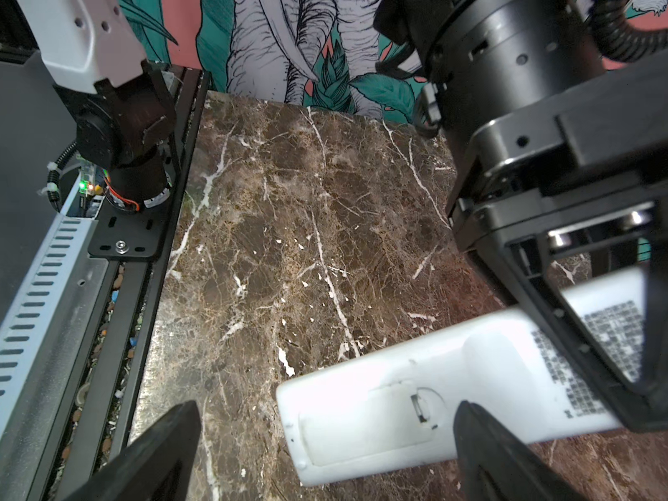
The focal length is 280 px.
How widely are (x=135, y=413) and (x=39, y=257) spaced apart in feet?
0.647

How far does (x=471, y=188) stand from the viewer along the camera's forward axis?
0.123 metres

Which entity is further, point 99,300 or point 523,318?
point 99,300

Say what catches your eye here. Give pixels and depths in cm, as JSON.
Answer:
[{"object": "cover plate", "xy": [364, 416], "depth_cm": 12.6}]

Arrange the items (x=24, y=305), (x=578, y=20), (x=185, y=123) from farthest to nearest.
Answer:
(x=185, y=123), (x=24, y=305), (x=578, y=20)

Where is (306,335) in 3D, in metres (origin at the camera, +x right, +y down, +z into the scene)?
(-0.033, 0.092, 0.322)

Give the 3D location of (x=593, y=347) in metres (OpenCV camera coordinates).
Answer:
(0.089, 0.031, 0.099)

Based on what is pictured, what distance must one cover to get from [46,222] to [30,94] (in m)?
0.245

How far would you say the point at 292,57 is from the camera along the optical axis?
0.564m

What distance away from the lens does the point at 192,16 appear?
1.618 feet

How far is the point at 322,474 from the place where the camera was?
13.0 centimetres

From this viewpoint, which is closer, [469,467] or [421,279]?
[469,467]

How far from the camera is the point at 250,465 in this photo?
0.245 m

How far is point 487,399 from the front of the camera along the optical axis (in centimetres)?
11.4

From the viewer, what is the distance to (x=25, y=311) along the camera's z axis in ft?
0.861

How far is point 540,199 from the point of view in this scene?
0.314 ft

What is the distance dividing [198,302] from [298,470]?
229 mm

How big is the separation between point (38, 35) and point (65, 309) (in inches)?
8.76
